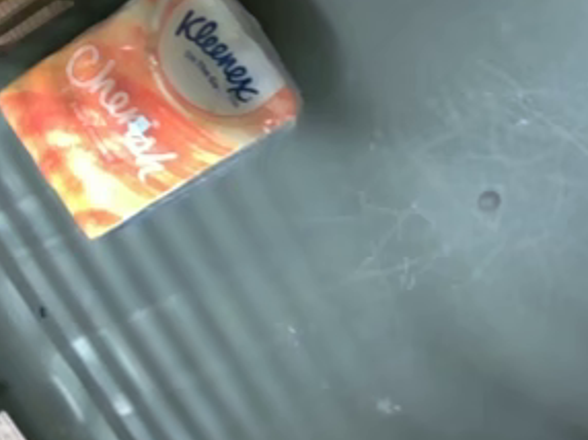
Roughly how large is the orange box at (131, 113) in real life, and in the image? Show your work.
Real size ≈ 7.3 cm
Opposite edges: (44, 172), (258, 29)
Size in the image = √((258 - 44)² + (172 - 29)²) = 257 px
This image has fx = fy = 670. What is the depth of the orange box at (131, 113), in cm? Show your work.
Depth = focal length · real size / size in the image = 670 · 7.3 / 257 = 19.0 cm
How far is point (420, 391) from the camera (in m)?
0.234
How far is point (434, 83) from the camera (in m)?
0.205
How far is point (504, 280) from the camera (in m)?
0.219
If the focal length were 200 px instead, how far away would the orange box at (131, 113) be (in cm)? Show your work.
Depth = focal length · real size / size in the image = 200 · 7.3 / 257 = 5.7 cm
